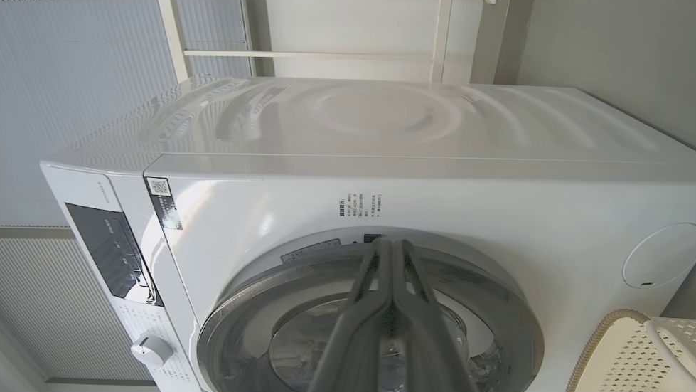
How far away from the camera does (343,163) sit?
36.8 cm

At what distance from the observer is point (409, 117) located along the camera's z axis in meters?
0.478

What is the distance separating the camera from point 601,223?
13.72 inches

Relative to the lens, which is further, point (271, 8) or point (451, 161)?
point (271, 8)

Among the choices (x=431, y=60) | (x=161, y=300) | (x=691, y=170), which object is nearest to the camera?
(x=691, y=170)

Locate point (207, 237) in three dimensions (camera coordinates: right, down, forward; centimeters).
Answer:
(-15.4, 4.7, 40.1)

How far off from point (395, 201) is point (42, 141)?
1467 millimetres

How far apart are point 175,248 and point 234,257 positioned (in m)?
0.065

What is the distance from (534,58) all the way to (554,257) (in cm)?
62.1

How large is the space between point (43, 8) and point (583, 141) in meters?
1.449

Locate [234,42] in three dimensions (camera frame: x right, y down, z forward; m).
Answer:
(-0.323, -0.442, 1.013)

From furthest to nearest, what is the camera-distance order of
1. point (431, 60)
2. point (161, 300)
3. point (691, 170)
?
point (431, 60) > point (161, 300) > point (691, 170)

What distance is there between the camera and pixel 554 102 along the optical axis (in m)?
0.539

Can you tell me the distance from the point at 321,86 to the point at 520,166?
1.224 feet

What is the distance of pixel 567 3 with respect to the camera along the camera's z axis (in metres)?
0.661

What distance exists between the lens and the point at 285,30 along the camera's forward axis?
3.316ft

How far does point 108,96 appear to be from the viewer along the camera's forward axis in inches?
46.27

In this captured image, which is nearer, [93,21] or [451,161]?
[451,161]

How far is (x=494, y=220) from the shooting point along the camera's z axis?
0.358m

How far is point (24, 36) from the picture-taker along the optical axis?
3.600 feet

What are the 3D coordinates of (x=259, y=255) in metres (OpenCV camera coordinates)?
(-0.100, 0.068, 0.410)

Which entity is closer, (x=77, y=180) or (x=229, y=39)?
(x=77, y=180)

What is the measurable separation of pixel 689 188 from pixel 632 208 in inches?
2.31
